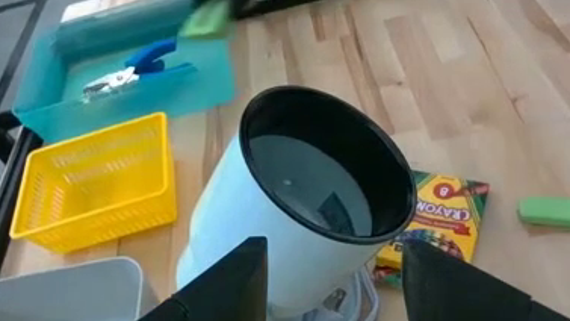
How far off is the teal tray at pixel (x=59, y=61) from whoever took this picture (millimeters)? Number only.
764

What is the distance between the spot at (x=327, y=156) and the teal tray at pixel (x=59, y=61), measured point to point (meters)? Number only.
0.587

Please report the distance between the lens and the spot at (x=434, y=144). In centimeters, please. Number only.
51.1

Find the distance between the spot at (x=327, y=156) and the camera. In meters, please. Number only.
0.343

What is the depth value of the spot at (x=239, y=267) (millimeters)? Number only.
88

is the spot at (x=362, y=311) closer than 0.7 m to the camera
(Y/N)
Y

